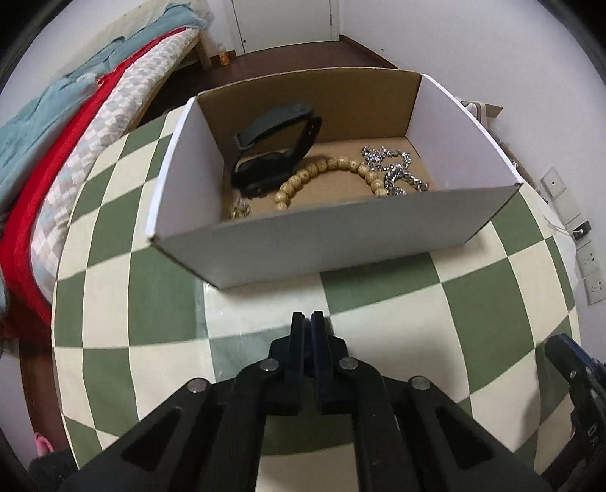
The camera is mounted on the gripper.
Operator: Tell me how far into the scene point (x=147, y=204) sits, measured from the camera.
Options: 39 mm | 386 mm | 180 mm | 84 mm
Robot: 180 mm
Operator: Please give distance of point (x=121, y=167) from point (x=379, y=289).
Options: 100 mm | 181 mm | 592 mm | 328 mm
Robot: 328 mm
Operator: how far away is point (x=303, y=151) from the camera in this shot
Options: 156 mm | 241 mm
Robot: 156 mm
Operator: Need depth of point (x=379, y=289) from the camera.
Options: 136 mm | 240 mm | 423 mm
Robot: 136 mm
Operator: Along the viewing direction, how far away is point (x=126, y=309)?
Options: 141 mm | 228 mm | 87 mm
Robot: 141 mm
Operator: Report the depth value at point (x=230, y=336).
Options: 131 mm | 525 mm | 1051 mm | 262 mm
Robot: 131 mm
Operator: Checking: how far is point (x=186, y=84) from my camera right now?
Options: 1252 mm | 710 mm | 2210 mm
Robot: 1252 mm
